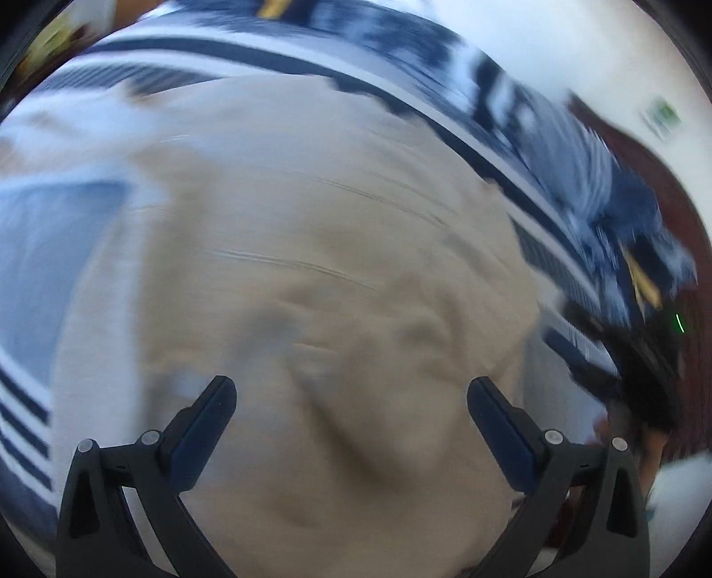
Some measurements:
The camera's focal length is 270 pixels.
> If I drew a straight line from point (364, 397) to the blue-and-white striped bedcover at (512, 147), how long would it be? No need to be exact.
0.83m
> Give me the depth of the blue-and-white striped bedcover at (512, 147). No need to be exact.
0.62m
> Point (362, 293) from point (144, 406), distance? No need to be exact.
0.16m
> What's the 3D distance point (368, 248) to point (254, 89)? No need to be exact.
0.24m
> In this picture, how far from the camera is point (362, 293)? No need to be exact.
0.20m
